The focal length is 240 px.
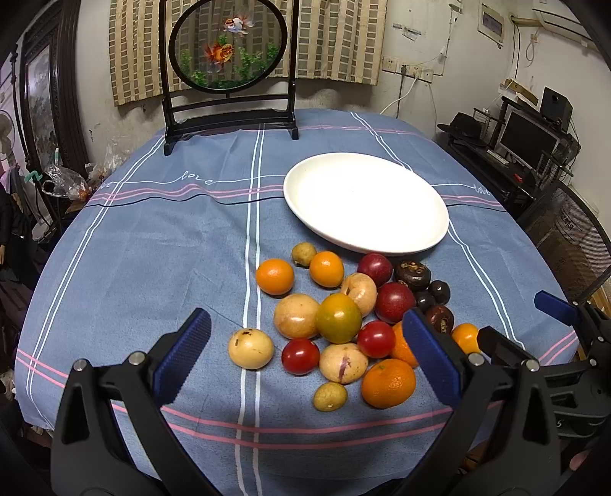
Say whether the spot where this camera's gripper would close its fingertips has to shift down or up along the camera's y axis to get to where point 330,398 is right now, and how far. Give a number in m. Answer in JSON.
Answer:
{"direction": "down", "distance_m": 0.084}

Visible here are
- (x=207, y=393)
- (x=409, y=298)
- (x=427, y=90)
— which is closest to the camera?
(x=207, y=393)

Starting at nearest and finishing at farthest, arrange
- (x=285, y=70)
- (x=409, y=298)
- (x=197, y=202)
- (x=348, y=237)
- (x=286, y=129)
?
(x=409, y=298)
(x=348, y=237)
(x=197, y=202)
(x=286, y=129)
(x=285, y=70)

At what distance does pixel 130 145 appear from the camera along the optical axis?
956 mm

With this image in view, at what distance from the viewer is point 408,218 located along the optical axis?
337mm

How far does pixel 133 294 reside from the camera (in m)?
0.219

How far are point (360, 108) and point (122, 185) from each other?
121.5cm

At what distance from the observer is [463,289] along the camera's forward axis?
25.0 centimetres

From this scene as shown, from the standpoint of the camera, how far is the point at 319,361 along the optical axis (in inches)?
6.90

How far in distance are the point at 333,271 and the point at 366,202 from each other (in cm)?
16.8

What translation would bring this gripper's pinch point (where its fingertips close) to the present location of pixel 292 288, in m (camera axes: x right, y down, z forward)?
(-0.013, 0.014, 0.116)

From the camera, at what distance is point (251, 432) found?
131 millimetres

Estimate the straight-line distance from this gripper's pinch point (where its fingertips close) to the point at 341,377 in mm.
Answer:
82

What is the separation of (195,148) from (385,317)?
536mm

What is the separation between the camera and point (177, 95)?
935mm

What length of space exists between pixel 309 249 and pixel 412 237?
0.154 m

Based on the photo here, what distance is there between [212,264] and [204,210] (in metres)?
0.096

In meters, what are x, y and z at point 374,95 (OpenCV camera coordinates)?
(0.389, -0.820, 1.087)

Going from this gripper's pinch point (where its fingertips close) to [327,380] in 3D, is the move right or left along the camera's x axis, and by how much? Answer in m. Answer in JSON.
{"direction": "right", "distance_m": 0.020}

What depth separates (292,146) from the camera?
51.7 cm

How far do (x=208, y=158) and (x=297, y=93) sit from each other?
2.880 ft

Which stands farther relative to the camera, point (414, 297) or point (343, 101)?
point (343, 101)

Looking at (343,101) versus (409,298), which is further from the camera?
(343,101)

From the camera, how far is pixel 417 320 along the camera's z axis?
0.308 feet

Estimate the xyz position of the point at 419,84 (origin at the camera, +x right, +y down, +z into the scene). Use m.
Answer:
(0.673, -0.929, 1.031)

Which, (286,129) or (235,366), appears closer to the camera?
(235,366)

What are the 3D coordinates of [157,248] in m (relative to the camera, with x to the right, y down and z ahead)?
(-0.198, 0.008, 0.271)
